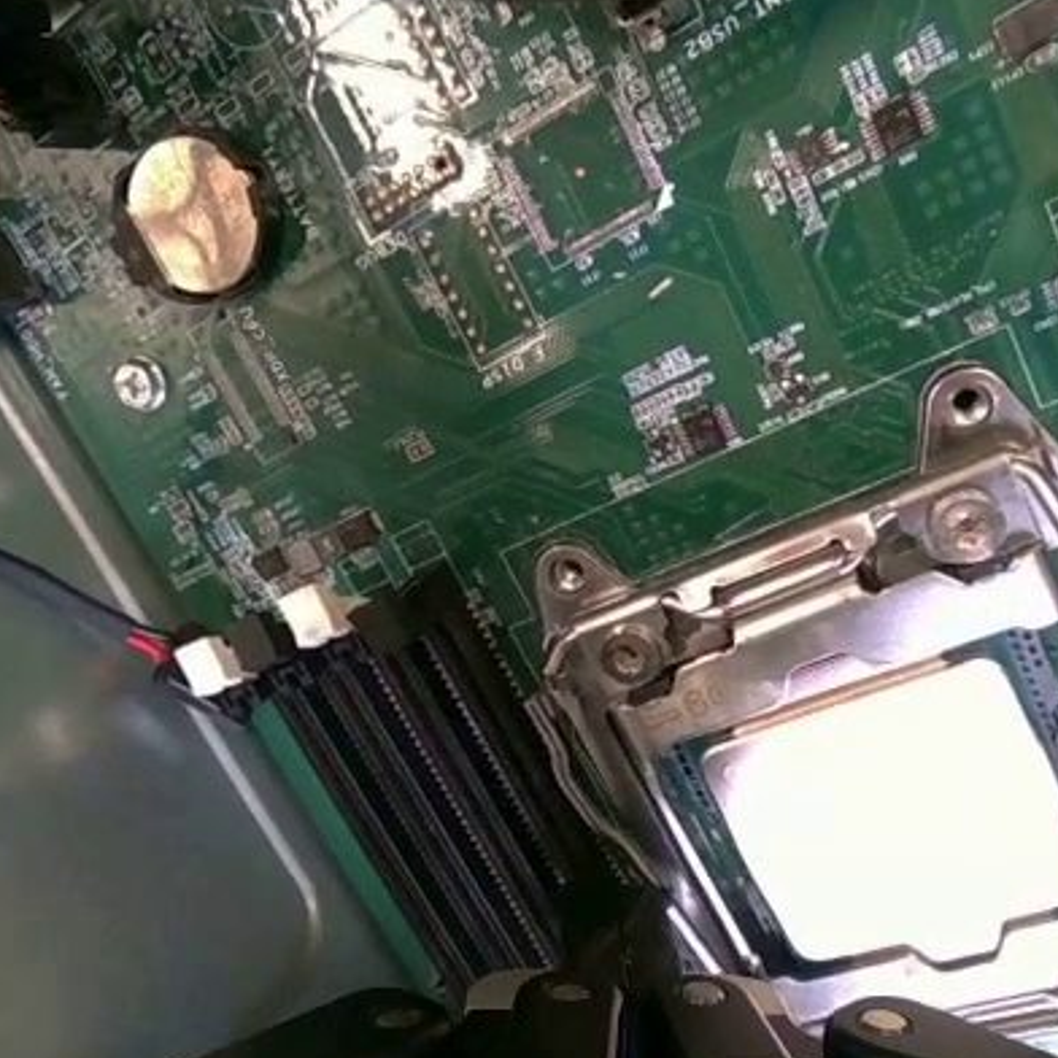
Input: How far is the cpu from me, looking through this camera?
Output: 14.2 centimeters
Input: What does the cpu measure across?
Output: 4.3 centimeters
